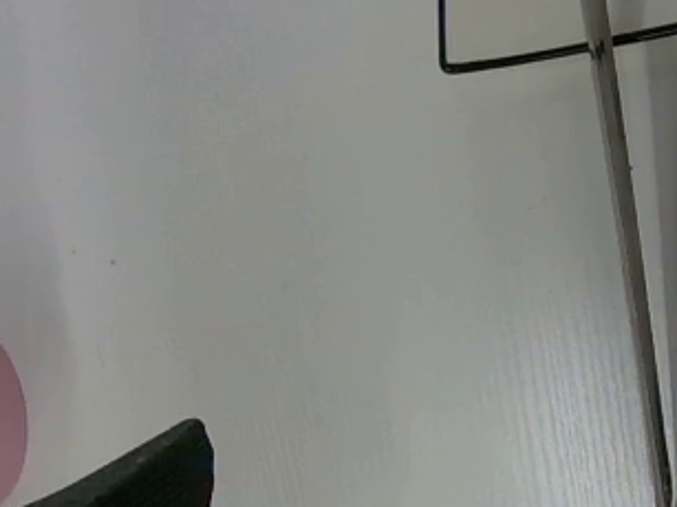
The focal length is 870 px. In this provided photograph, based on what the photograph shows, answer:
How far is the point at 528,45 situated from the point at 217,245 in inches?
6.46

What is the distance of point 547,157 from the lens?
0.974ft

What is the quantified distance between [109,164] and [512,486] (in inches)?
9.71

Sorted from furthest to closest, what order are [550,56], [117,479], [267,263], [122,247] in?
[122,247]
[267,263]
[550,56]
[117,479]

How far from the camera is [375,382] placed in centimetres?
33.9

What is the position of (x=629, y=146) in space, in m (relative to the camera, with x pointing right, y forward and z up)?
(0.097, 0.280, 0.036)

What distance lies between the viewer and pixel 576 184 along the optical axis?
29.0 cm

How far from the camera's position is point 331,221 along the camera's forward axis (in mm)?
353

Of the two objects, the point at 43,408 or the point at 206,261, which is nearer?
the point at 206,261

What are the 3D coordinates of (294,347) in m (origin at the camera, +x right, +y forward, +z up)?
(-0.018, 0.363, -0.039)

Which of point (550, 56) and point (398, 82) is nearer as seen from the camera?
point (550, 56)

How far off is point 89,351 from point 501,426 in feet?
0.74

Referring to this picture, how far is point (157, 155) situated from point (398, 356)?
155 millimetres

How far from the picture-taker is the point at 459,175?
318mm

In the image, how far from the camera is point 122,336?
42.6 cm

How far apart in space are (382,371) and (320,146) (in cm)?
9.4

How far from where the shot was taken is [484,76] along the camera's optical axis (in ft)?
1.03

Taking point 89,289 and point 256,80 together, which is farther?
point 89,289

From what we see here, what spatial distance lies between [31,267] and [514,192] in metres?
0.27

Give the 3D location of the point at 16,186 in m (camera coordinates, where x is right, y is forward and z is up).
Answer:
(-0.163, 0.473, 0.033)

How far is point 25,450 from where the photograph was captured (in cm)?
46.9

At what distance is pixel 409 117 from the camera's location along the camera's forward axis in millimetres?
332

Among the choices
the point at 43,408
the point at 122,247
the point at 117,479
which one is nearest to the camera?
the point at 117,479
